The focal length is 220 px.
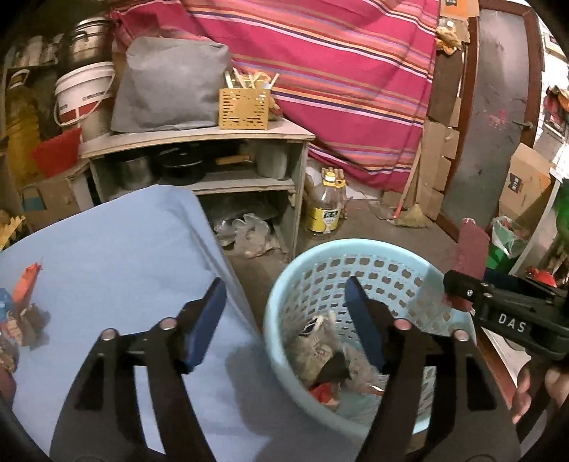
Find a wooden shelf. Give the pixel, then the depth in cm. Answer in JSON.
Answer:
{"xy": [198, 135], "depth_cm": 56.8}

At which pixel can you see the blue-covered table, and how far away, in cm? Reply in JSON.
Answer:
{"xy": [106, 248], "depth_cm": 24.9}

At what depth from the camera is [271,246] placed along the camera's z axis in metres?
1.001

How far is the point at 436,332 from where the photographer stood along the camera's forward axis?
0.745 feet

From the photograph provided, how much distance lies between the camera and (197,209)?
0.394 metres

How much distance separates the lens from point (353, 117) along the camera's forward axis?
1.014 metres

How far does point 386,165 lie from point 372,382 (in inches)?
50.57

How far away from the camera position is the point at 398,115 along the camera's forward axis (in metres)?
1.067

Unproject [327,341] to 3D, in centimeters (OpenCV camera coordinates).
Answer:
(7.2, 19.2, 32.7)

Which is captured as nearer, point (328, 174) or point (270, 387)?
point (270, 387)

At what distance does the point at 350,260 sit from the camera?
0.299 metres

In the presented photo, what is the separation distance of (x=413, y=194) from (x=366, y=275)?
136.4 cm

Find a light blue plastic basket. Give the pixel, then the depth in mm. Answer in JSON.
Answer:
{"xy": [312, 284], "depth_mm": 290}

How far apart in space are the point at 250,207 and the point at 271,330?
2.787 feet

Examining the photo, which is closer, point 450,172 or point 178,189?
point 178,189

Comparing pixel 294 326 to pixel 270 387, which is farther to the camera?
pixel 294 326

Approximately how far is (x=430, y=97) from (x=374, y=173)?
2.512ft

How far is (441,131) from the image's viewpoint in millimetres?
1149

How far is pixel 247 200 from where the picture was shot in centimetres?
101.7

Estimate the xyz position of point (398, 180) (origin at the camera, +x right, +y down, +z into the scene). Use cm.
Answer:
(80.8, -32.9, 138.0)
